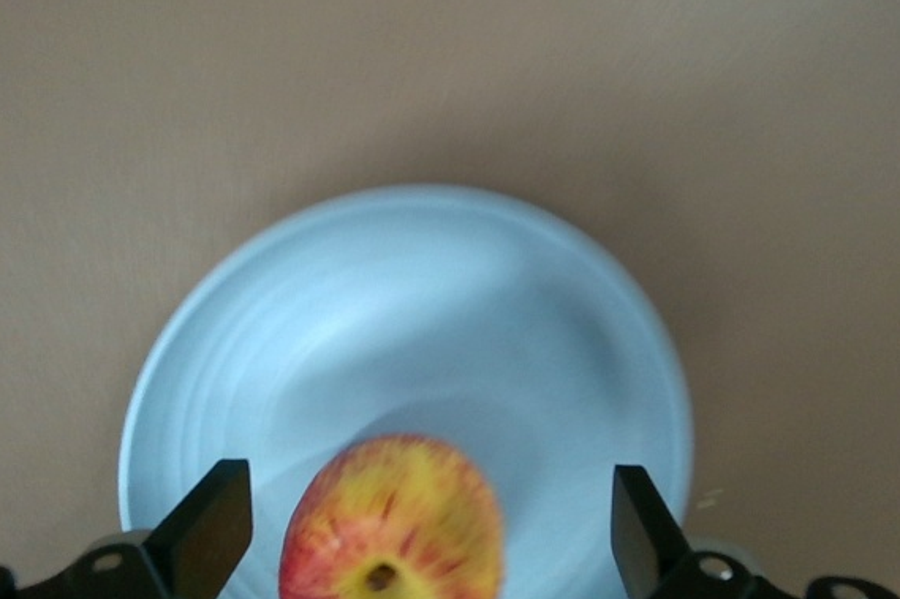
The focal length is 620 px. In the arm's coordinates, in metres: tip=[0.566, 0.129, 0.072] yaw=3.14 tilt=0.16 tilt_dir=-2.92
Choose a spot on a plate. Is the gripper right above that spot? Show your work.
Plate: at (402, 310)
Spot straight below the gripper: (424, 461)
Error right in the picture: about -0.004 m
Error up in the picture: about 0.043 m
Picture right, in the arm's axes = (cos(yaw), sin(yaw)) = (cos(3.14), sin(3.14)) = (-1.000, 0.002)
Picture up, in the arm's axes = (-sin(yaw), cos(yaw)) = (-0.002, -1.000)
Move = error right * picture right + error up * picture up = -0.004 * (-1.000, 0.002) + 0.043 * (-0.002, -1.000) = (0.004, -0.043) m
Target = tip + move = (0.566, 0.129) + (0.004, -0.043) = (0.570, 0.086) m
Length of the move = sqrt(0.004^2 + (-0.043)^2) = 0.043 m
Lined up (within 0.02 m)? 0.043 >= 0.02, so no
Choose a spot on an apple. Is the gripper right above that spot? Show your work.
Apple: at (389, 538)
Spot straight below the gripper: (424, 461)
Error right in the picture: about -0.012 m
Error up in the picture: about -0.018 m
Picture right, in the arm's axes = (cos(yaw), sin(yaw)) = (cos(3.14), sin(3.14)) = (-1.000, 0.002)
Picture up, in the arm's axes = (-sin(yaw), cos(yaw)) = (-0.002, -1.000)
Move = error right * picture right + error up * picture up = -0.012 * (-1.000, 0.002) + (-0.018) * (-0.002, -1.000) = (0.012, 0.018) m
Target = tip + move = (0.566, 0.129) + (0.012, 0.018) = (0.578, 0.147) m
Length of the move = sqrt(0.012^2 + 0.018^2) = 0.022 m
Lined up (within 0.02 m)? 0.022 >= 0.02, so no
